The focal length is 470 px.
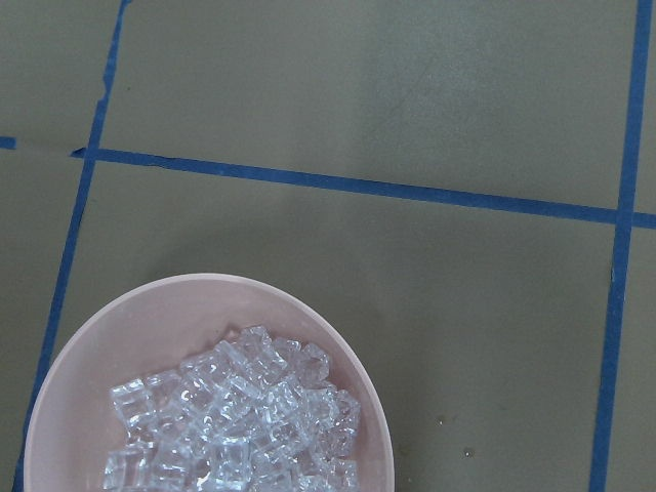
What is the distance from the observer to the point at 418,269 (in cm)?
33.8

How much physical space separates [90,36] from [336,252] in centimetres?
28.3

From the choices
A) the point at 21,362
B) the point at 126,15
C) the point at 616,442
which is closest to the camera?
the point at 616,442

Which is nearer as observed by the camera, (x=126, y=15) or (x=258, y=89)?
(x=258, y=89)

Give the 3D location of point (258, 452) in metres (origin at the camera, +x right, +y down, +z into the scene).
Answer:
(-0.042, 0.125, 0.285)

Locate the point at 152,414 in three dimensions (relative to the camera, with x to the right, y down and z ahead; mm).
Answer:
(-116, 111, 310)

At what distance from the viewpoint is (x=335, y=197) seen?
0.353 meters

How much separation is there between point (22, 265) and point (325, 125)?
269 millimetres

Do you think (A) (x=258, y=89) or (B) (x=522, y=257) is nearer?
(B) (x=522, y=257)

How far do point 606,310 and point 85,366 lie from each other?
33.3 centimetres

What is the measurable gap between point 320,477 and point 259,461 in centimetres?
3.7

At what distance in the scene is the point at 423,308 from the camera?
0.334 meters

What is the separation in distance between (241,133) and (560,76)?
239mm

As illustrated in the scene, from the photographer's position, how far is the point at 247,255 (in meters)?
0.356

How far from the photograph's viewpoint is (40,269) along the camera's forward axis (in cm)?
38.0

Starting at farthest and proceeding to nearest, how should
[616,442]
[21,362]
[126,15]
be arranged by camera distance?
[126,15], [21,362], [616,442]

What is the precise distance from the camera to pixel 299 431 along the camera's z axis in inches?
11.30

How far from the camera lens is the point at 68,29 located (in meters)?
0.407

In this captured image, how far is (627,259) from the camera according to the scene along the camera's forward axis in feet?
1.047

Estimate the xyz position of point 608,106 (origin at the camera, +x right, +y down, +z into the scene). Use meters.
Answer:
(0.197, -0.098, 0.334)

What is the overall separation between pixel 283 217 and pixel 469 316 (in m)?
0.152

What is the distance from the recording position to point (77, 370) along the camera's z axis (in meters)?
0.277

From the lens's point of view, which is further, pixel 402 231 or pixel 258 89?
pixel 258 89
